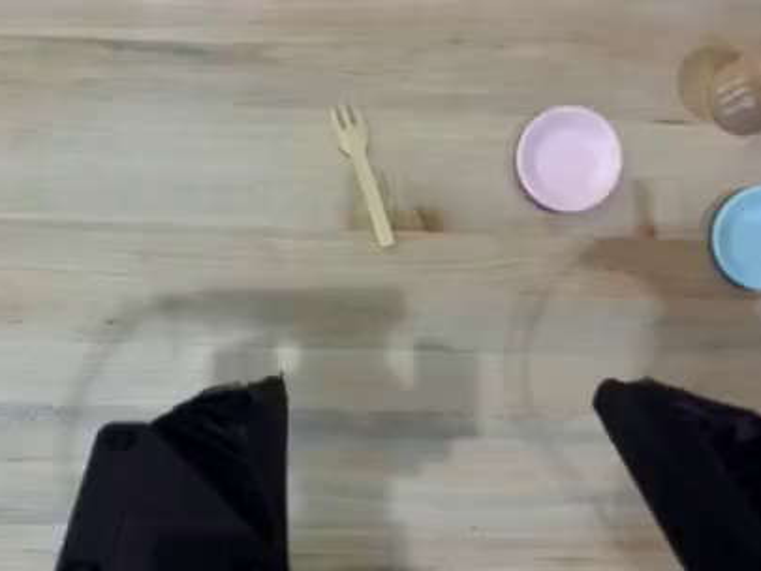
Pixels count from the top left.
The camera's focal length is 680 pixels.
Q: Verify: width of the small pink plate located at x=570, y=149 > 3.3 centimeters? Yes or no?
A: yes
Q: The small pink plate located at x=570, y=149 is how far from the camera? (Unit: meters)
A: Its depth is about 0.517 meters.
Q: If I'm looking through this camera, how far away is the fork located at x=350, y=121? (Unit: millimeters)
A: About 515 millimeters from the camera.
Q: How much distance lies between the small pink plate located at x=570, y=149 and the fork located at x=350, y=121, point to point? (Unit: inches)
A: approx 6.6 inches
